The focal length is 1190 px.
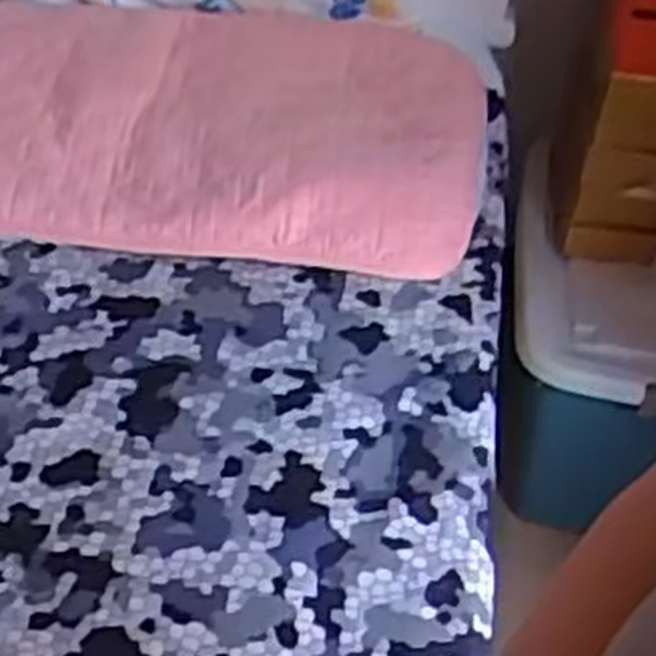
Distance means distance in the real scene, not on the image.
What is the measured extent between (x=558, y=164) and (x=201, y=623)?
1.102 meters

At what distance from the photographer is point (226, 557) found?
2.977ft

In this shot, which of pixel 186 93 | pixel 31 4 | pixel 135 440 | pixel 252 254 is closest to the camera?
pixel 135 440

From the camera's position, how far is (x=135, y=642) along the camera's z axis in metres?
0.840

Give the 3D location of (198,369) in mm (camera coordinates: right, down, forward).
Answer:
(-119, 38, 1076)

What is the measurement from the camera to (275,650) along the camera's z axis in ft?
2.792

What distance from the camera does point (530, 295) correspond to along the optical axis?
1.682 meters

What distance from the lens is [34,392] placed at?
1047mm

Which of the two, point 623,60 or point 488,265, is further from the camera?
point 623,60

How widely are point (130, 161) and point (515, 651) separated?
963mm

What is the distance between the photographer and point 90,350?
110.0cm

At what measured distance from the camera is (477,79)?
62.28 inches

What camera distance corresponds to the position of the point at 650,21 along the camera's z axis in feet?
4.701

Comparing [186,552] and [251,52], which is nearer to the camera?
[186,552]

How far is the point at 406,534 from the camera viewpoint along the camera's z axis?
37.72 inches

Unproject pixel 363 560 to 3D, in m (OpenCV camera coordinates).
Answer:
(0.028, 0.183, 0.930)

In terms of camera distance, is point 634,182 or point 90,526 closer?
point 90,526

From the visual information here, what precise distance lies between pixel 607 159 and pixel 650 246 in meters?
0.177

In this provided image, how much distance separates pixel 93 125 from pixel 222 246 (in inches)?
9.20

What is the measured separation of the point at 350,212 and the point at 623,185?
0.562 meters

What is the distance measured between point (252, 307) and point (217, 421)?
6.74 inches

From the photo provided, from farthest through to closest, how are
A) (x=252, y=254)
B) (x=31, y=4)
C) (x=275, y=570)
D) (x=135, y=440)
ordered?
(x=31, y=4)
(x=252, y=254)
(x=135, y=440)
(x=275, y=570)

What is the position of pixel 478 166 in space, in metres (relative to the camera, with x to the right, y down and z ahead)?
(0.164, -0.177, 1.327)
